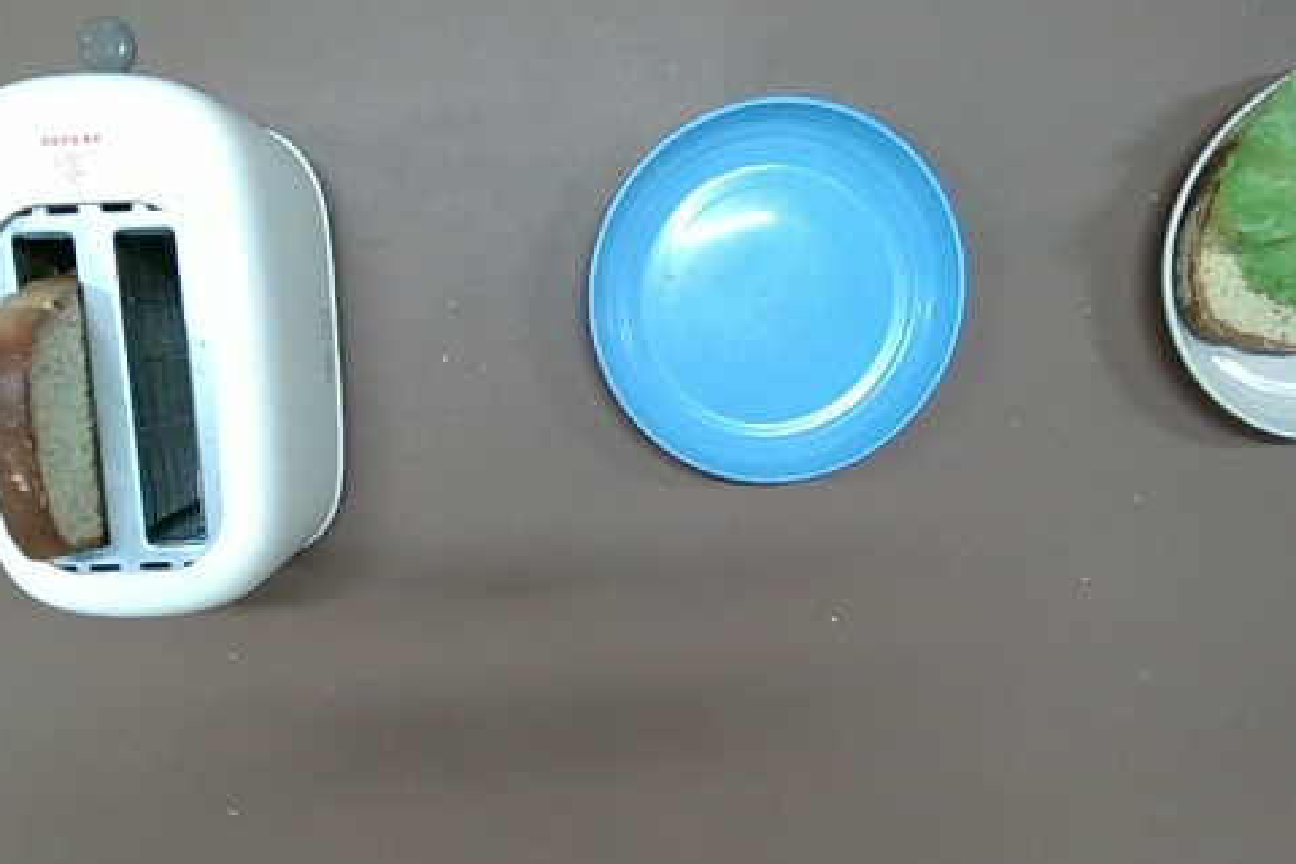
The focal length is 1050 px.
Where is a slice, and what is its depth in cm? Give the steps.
Location: (31, 344)
Edge pixels: (23, 291), (51, 557)
Span in pixels = √((51 − 23)² + (557 − 291)²) = 267 px
Real span ≈ 10.1 cm
Depth = focal length × real span / span in pixels = 1050 × 10.1 / 267 = 39.7 cm
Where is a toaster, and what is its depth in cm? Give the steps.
Location: (120, 182)
Edge pixels: (126, 74), (126, 614)
Span in pixels = 614 − 74 = 540 px
Real span ≈ 21.7 cm
Depth = focal length × real span / span in pixels = 1050 × 21.7 / 540 = 42.2 cm
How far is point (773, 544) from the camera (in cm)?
60.0
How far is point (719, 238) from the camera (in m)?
0.555
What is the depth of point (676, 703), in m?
0.621
